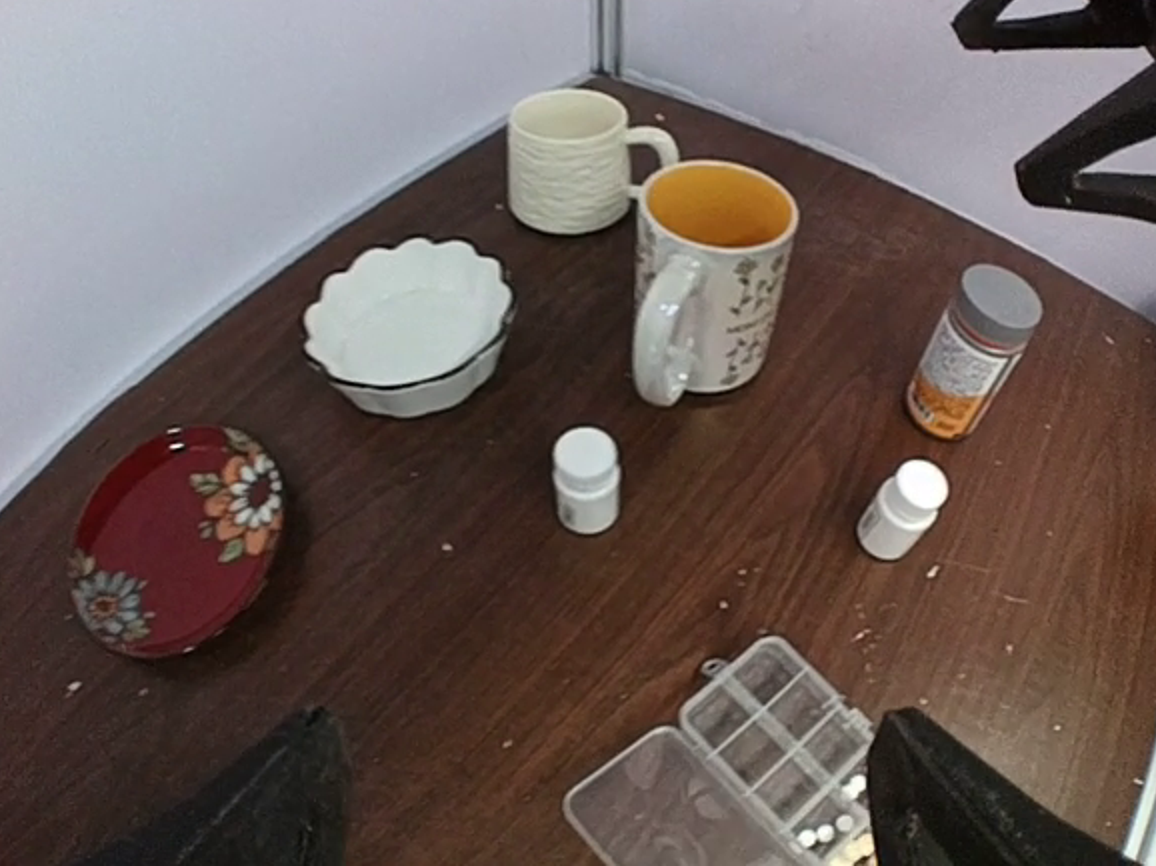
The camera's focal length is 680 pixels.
Q: To describe the small white bottle seen at x=913, y=495 compared to the flowered mug seen at x=717, y=225 in real life, which word is accurate, smaller or bigger?
A: smaller
Q: In a frame centered on the flowered mug seen at x=717, y=225 with image x pointing right, is the x coordinate of the small white bottle seen at x=913, y=495 positive or negative?
A: positive
Q: In a horizontally mirrored copy of this shot, the small white bottle seen at x=913, y=495 sits on which side of the flowered mug seen at x=717, y=225, left or right?
A: left
Q: Would a computed width ratio of the small white bottle seen at x=913, y=495 over the flowered mug seen at x=717, y=225 below one be a mistake?
A: no
Q: To blur out the red plate seen at x=179, y=531 for privacy, which half of the image can stay sharp, left or right?
A: right
